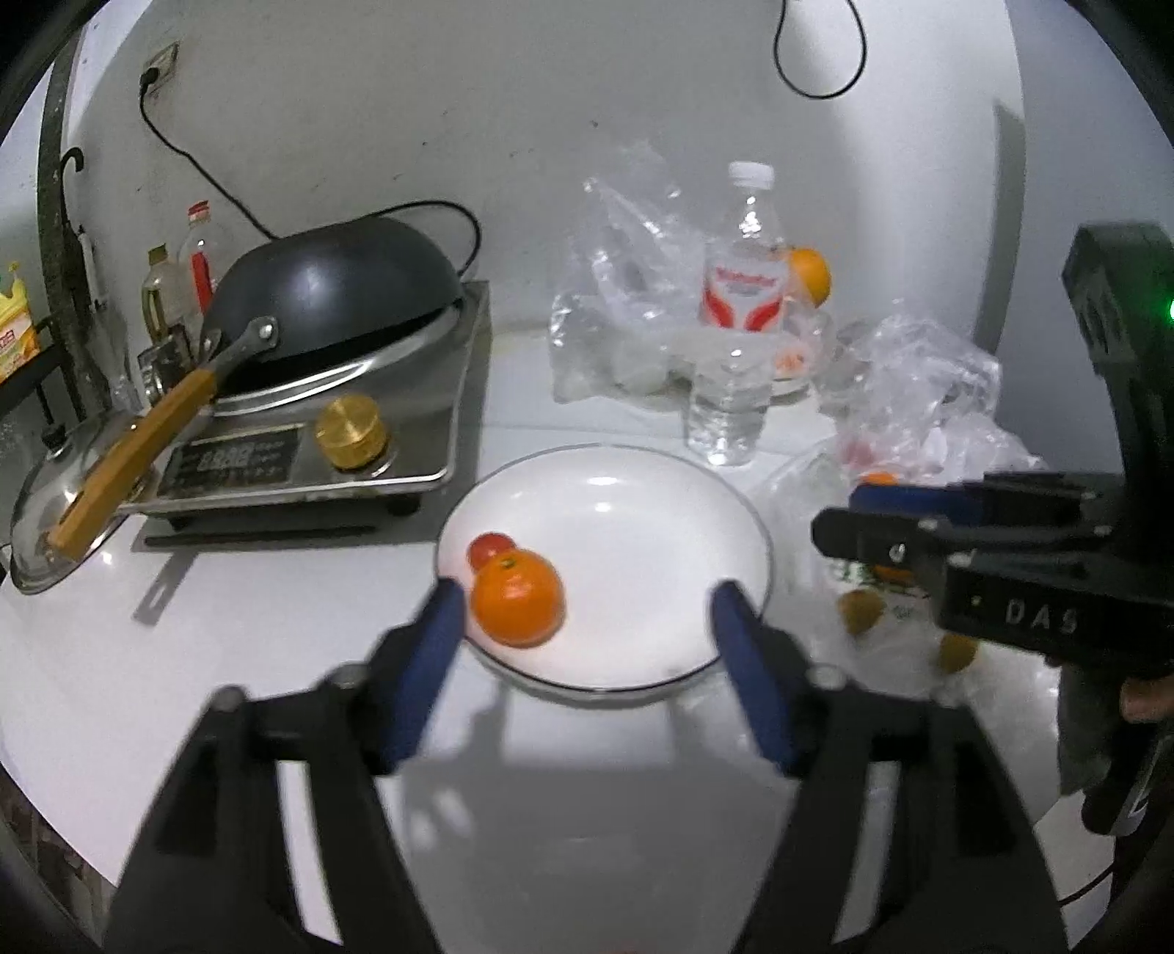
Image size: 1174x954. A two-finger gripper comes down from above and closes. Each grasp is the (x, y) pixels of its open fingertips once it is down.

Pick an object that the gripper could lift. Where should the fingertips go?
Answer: [[849, 586], [866, 656]]

